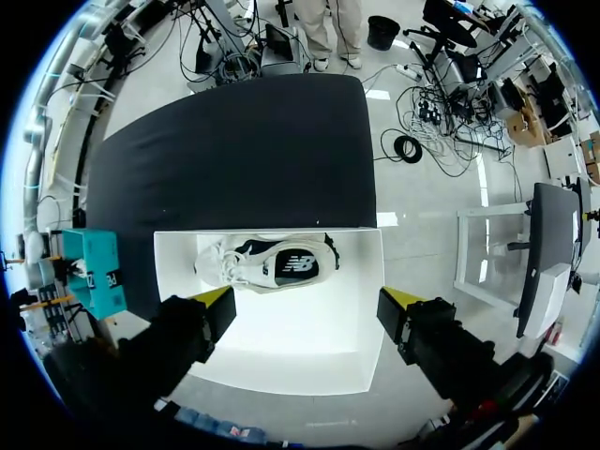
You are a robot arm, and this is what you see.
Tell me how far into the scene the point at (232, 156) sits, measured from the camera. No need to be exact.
roughly 16 inches

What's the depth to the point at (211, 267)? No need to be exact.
roughly 14 inches

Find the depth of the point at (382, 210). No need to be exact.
roughly 45 inches

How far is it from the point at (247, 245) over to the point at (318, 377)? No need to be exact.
roughly 12 inches

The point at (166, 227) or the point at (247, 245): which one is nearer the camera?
the point at (247, 245)

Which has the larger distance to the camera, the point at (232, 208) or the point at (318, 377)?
the point at (232, 208)

